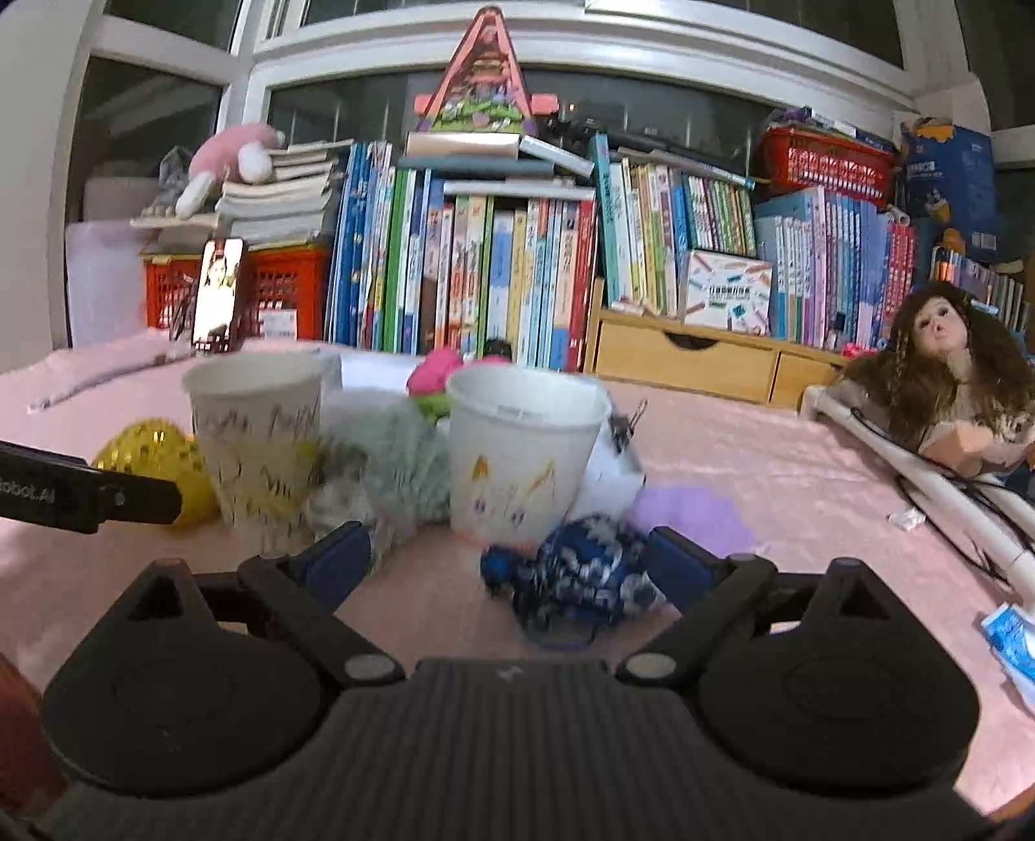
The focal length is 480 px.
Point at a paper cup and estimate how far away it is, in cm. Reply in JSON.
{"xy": [522, 447], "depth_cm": 19.2}
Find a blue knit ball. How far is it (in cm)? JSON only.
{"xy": [575, 569], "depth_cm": 18.5}
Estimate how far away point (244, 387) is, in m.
0.226
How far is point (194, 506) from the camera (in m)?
0.214
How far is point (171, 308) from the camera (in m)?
0.642
